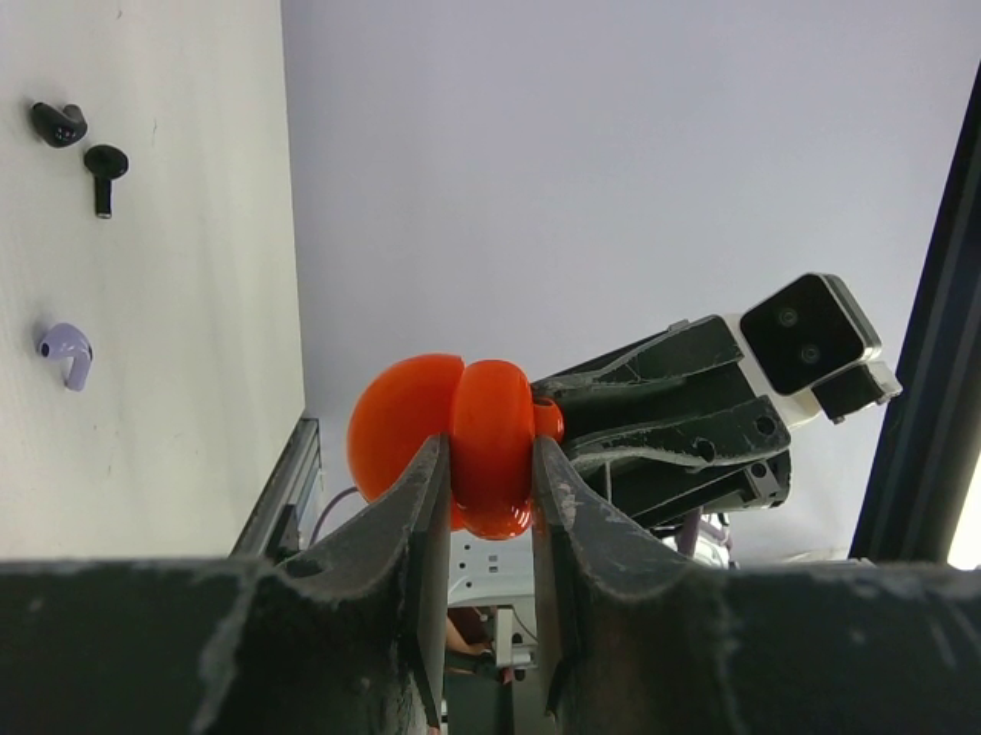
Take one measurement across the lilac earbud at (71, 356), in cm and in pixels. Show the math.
Physical size ≈ 2.4 cm
Endpoints: (49, 329), (86, 374)
Apparent size = √((86 - 49)² + (374 - 329)²) = 58 px
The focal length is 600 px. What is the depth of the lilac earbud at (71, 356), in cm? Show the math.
Distance = focal length × physical size / apparent size = 600 × 2.4 / 58 = 24.8 cm
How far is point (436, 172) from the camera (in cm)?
76.7
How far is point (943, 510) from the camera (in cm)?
214.7
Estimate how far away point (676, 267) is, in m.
0.853
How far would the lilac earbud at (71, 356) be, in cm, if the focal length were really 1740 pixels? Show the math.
Distance = focal length × physical size / apparent size = 1740 × 2.4 / 58 = 72.0 cm
